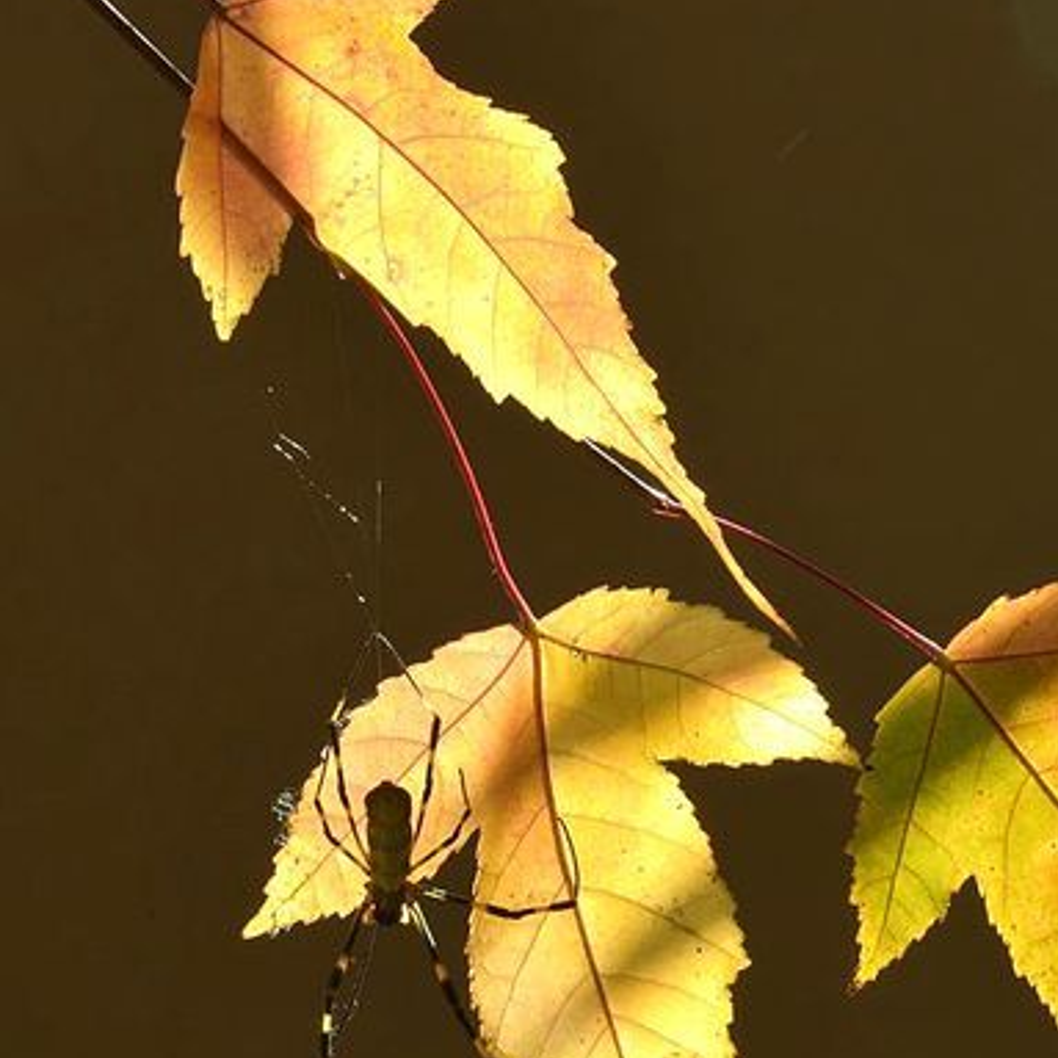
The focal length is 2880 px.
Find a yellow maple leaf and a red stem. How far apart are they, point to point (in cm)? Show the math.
Yellow maple leaf: at (584, 871), depth ≈ 26.2 cm
Red stem: at (457, 457), depth ≈ 26.3 cm
Difference in the image plane ≈ 4.0 cm
Depth difference = 26.3 - 26.2 = 0.1 cm
Distance = sqrt(difference in the image plane^2 + depth difference^2) = sqrt(4.0^2 + 0.1^2) = 4.0 cm
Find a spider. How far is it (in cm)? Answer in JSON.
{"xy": [399, 890], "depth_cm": 30.5}
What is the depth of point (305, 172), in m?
0.239
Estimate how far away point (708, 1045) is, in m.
0.252
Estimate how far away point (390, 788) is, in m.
0.283
